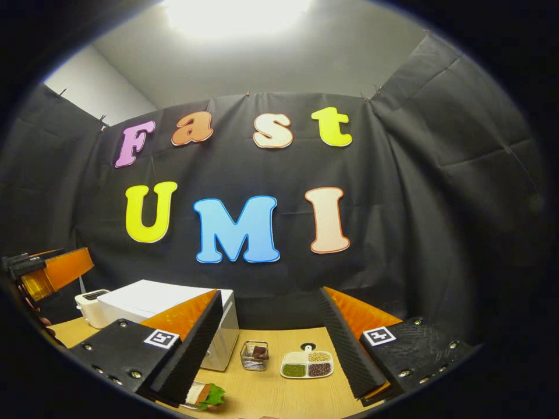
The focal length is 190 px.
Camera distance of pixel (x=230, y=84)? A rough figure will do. 151 centimeters.
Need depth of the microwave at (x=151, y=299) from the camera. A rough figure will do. 41 centimeters.
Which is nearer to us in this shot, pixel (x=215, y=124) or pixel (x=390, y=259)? Pixel (x=390, y=259).
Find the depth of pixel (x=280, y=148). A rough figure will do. 79 centimeters.
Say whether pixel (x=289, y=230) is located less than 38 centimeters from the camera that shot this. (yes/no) No.
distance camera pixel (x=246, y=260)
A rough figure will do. 70 centimeters.
